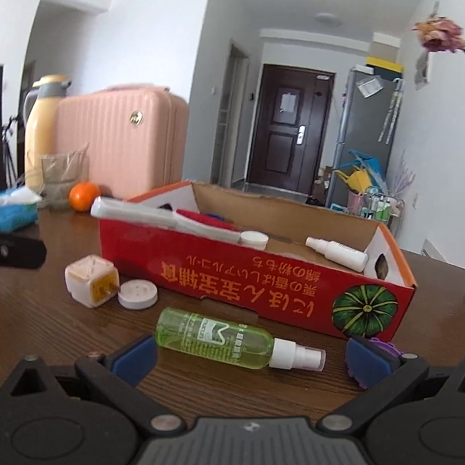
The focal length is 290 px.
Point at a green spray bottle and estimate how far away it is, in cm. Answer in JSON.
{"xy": [251, 347], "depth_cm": 20.3}
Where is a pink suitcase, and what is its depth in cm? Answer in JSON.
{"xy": [133, 128], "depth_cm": 46.1}
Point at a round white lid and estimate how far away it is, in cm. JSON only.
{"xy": [138, 294], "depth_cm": 26.6}
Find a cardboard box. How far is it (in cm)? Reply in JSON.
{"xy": [287, 282], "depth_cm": 25.1}
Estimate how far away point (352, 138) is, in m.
2.601
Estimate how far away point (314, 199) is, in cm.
414.8
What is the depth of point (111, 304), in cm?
25.8
